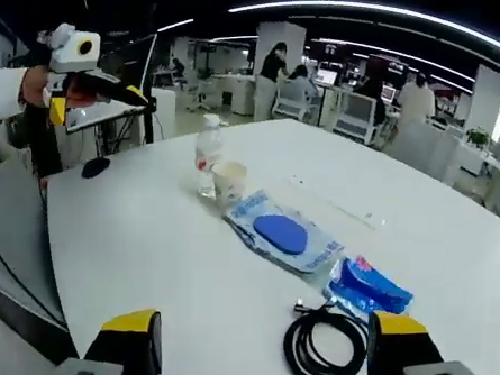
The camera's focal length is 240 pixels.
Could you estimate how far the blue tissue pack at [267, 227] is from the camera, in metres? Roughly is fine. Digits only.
0.43
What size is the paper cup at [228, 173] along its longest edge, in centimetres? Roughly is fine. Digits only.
9
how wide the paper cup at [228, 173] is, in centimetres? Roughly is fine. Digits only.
6
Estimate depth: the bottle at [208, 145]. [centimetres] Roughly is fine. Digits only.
45
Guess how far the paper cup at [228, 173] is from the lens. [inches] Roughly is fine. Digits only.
18
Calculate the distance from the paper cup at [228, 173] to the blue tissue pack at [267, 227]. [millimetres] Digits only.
132
